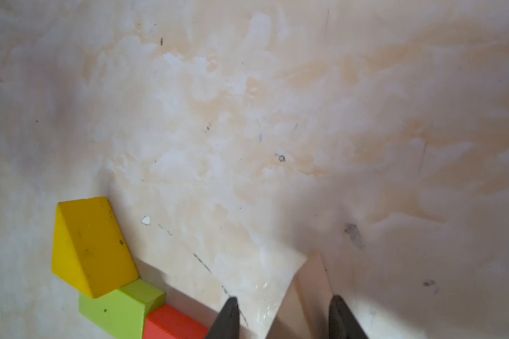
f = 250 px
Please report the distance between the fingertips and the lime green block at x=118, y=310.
The lime green block at x=118, y=310 is 11.4 centimetres away.
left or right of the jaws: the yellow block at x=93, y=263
For the yellow block at x=93, y=263, it's left.
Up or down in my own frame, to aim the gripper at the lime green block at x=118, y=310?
The gripper should go down.
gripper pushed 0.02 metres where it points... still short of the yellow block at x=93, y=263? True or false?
true
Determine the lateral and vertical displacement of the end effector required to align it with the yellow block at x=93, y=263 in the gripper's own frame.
It's 10.7 centimetres to the left and 2.2 centimetres down in the gripper's frame.
